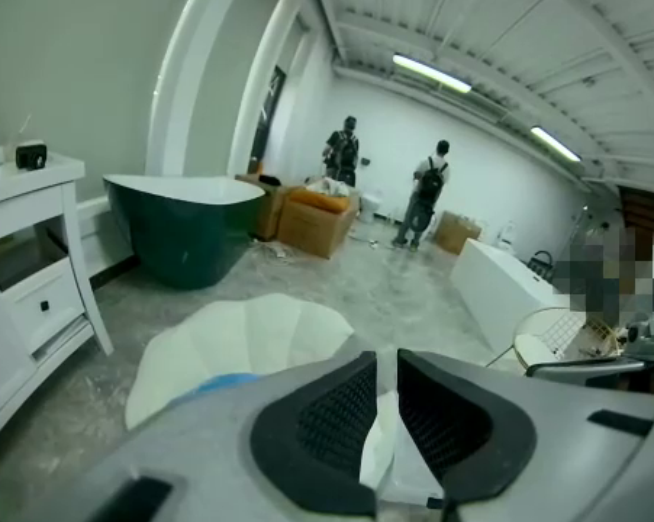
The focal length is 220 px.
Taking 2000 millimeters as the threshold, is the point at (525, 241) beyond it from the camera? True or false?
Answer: true
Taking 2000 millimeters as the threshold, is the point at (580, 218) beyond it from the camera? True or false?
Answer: true
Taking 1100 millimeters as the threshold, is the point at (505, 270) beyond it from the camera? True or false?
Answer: true
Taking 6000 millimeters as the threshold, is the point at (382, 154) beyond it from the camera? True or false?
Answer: false
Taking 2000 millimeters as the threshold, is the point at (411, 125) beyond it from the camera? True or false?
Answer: true
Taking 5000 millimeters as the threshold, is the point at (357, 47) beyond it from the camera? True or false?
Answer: false
